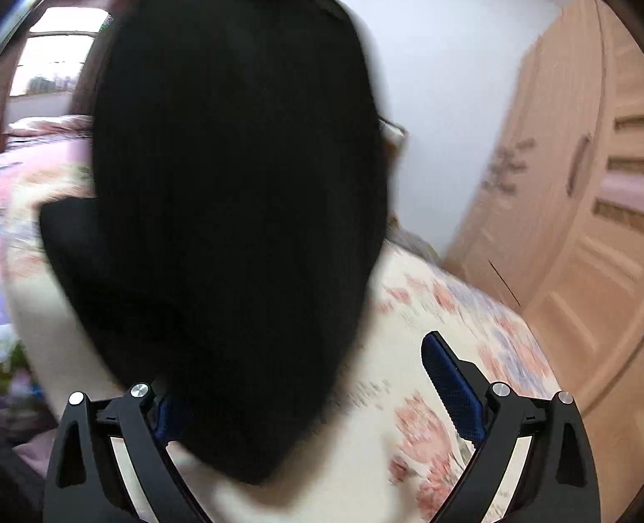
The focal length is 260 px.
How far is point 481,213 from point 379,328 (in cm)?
132.9

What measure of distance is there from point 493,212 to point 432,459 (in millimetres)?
1266

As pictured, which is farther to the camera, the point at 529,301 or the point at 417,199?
the point at 417,199

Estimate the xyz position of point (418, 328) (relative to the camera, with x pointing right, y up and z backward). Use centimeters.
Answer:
(10.8, -7.5, -26.7)

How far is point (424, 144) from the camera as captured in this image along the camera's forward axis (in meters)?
1.533

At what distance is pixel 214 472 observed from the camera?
0.084 metres

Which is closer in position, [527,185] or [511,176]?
[527,185]

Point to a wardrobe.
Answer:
[571, 223]

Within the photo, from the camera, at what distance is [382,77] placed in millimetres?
1475

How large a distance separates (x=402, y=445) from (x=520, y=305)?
64.6cm

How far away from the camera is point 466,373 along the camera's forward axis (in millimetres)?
75

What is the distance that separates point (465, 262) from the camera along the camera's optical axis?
3.872 ft

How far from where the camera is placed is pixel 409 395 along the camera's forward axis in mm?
172

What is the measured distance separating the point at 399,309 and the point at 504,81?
2004mm

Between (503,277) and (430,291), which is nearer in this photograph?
(430,291)

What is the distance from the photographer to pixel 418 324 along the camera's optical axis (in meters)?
0.275

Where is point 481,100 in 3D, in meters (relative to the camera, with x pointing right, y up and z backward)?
(1.103, 1.123, -1.275)

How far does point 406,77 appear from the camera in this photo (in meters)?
1.417
